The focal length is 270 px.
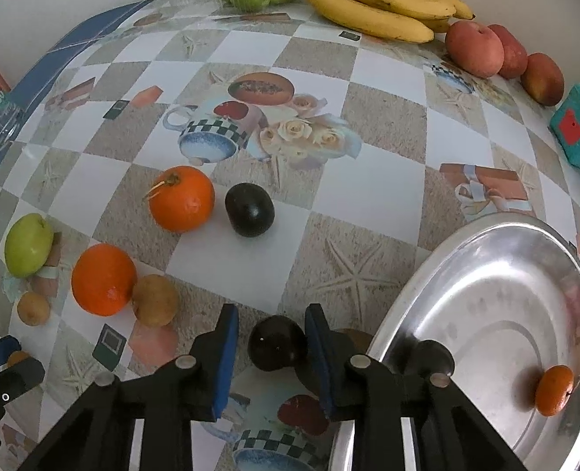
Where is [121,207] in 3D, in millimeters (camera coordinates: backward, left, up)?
(-156, 114, 20)

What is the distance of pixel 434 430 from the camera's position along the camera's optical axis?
50mm

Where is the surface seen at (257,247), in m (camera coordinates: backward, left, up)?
(-0.146, 0.018, -0.006)

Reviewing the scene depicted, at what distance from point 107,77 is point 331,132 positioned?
25.7 centimetres

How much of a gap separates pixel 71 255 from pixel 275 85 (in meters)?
0.20

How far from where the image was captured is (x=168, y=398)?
58 millimetres

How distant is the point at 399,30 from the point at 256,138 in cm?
21.3

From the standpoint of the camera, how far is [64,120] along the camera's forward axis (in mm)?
193

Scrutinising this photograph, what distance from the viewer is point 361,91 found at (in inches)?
7.45

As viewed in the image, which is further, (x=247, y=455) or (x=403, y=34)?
(x=403, y=34)

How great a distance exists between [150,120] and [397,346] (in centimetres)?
23.2

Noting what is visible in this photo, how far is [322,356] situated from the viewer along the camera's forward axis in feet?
0.28

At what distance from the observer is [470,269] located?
0.427 feet

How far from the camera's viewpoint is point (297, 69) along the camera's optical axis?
0.650 feet

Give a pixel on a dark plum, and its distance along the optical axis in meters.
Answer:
(277, 348), 0.109 meters

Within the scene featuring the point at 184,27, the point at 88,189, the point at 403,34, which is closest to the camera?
the point at 88,189

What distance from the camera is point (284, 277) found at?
0.461 ft

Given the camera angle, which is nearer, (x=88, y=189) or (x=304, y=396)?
(x=304, y=396)

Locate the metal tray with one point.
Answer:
[503,292]
